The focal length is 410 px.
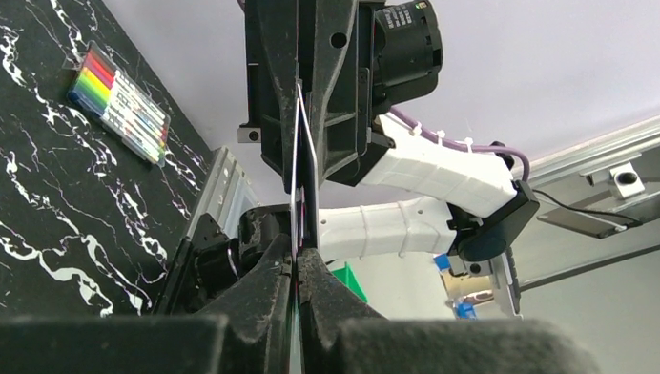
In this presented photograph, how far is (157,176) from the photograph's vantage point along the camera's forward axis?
1.762 ft

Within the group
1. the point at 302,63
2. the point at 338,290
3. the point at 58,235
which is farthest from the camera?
the point at 58,235

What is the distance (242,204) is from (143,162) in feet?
0.824

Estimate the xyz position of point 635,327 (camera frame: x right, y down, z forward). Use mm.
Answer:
(1896, 876, 2667)

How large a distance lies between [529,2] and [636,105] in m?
0.293

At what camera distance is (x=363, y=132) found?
24.3cm

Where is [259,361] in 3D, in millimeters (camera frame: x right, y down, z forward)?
(-8, 20, 46)

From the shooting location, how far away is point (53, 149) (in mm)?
388

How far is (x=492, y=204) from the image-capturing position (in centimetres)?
47.1

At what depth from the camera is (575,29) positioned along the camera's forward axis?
66.1 cm

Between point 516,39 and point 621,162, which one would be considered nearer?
point 516,39

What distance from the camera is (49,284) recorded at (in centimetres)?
32.9

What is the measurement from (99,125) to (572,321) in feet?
10.178

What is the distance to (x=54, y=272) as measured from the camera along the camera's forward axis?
338mm

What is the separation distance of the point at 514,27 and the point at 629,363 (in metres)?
2.801

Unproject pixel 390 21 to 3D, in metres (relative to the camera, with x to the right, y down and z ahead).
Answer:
(0.042, -0.116, 0.294)

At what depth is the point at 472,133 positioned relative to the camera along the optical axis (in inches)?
30.15

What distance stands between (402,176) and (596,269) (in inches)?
119.80

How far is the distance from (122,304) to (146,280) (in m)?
0.048

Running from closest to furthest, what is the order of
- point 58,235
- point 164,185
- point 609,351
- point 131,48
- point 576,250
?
point 58,235, point 164,185, point 131,48, point 609,351, point 576,250

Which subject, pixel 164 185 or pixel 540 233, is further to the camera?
pixel 540 233

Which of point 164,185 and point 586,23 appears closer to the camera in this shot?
point 164,185

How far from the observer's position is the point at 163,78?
661 mm
